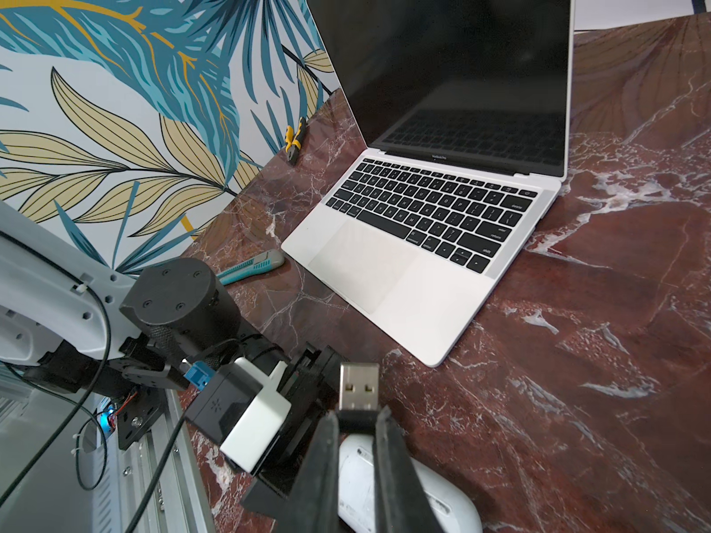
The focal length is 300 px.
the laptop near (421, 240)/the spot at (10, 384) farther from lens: the spot at (10, 384)
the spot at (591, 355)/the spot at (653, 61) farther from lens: the spot at (653, 61)
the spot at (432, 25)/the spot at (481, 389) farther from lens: the spot at (432, 25)
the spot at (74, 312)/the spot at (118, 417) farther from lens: the spot at (118, 417)
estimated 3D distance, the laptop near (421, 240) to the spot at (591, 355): 17.7cm
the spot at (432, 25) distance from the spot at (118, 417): 58.9cm
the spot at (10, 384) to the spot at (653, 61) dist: 124.8cm
